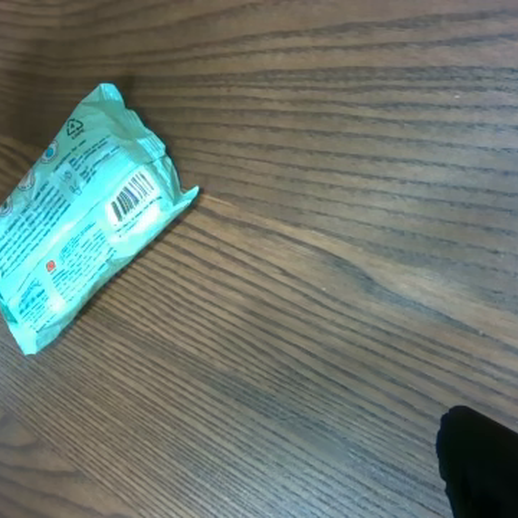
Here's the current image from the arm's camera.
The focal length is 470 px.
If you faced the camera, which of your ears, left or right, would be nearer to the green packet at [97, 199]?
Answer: Right.
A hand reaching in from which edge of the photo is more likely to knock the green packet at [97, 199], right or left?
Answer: Left.
